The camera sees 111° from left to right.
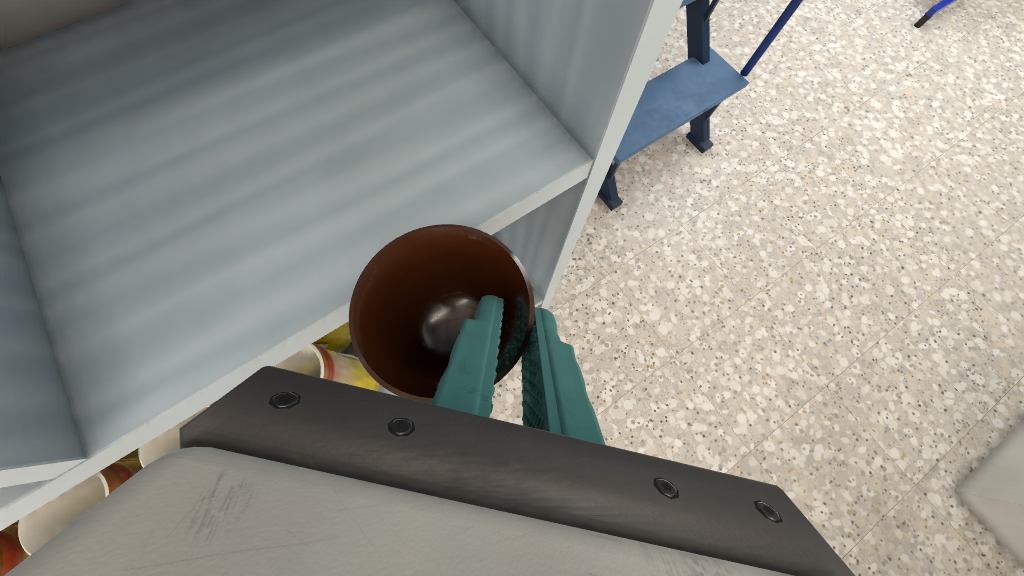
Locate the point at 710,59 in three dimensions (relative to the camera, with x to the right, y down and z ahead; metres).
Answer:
(0.831, -0.957, 1.504)

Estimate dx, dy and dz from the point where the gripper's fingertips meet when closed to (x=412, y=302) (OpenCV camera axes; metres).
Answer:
(-0.057, -0.010, 0.021)

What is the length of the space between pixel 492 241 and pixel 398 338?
0.074 metres

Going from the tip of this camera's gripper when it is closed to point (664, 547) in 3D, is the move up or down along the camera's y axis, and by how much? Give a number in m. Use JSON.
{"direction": "down", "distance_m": 0.022}

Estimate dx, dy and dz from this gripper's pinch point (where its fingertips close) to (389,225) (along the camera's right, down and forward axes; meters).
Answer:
(-0.085, -0.062, 0.064)

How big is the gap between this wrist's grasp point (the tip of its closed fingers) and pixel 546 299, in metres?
0.462

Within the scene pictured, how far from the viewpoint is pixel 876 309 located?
150.4 centimetres

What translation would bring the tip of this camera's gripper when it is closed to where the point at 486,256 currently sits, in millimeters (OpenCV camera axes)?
(-13, -34, -2)

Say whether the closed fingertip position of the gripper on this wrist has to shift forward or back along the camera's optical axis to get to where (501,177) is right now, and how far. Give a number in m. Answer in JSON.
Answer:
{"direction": "forward", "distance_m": 0.077}

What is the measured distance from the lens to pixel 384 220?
0.820 ft

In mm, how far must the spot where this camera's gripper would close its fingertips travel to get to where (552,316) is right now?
22

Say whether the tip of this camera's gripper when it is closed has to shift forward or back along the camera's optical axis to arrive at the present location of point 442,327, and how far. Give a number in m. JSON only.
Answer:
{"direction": "forward", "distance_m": 0.031}

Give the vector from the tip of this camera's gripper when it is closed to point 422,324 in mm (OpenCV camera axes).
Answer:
(-54, 4, 29)

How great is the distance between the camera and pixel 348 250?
24.3cm

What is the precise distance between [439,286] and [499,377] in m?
0.080

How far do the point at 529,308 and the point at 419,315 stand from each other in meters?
0.079

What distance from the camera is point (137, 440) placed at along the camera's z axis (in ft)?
0.710

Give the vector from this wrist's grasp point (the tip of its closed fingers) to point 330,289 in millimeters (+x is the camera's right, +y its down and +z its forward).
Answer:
(-119, -17, 50)

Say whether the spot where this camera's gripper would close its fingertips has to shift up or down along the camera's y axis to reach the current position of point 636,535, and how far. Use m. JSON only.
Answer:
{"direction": "down", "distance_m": 0.021}

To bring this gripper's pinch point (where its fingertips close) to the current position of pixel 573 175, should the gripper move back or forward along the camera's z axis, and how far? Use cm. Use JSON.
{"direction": "forward", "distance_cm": 8.5}
